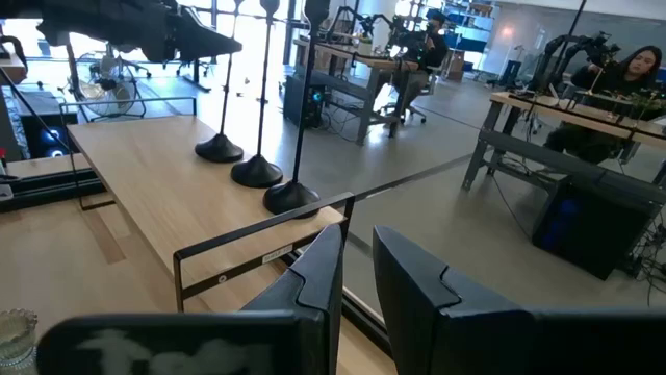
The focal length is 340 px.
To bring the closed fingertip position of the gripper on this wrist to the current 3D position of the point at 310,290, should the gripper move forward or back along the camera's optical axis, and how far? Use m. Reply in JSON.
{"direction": "back", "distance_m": 0.045}

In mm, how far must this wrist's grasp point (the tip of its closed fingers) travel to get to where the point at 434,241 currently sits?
2173

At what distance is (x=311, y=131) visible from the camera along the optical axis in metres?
3.626

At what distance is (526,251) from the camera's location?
2.197 metres

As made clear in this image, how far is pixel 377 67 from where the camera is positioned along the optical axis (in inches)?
122.13

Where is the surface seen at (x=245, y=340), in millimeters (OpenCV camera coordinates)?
(-9, 15, 33)

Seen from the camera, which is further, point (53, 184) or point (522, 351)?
point (53, 184)

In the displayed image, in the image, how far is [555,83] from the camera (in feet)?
9.420

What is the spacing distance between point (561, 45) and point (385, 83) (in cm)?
150.6

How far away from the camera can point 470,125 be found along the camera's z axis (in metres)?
4.723

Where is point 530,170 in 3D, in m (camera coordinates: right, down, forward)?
(1.602, -0.119, 2.701)

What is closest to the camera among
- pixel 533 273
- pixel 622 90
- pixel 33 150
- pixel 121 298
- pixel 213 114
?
pixel 121 298

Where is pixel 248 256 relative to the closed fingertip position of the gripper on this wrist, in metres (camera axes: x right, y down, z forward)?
(-0.087, 0.048, 0.203)

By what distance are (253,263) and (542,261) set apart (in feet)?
7.634

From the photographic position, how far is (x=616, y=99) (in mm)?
2299

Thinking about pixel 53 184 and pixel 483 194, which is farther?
pixel 483 194

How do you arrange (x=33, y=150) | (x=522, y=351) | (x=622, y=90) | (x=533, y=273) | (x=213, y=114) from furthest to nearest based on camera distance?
(x=213, y=114)
(x=622, y=90)
(x=533, y=273)
(x=33, y=150)
(x=522, y=351)

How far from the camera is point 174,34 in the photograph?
352mm

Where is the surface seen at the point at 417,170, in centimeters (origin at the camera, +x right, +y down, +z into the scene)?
(80.0, -13.7, 312.6)

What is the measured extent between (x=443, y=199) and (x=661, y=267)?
4.595 ft

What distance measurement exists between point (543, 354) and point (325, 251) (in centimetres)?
5.3

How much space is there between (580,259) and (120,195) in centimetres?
256.2

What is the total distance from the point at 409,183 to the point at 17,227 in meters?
2.609

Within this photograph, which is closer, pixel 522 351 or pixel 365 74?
pixel 522 351

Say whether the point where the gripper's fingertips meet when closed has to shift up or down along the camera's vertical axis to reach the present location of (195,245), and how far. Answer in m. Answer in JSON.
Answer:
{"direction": "down", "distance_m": 0.029}

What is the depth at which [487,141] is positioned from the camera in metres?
2.647

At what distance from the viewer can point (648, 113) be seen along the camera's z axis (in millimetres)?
2316
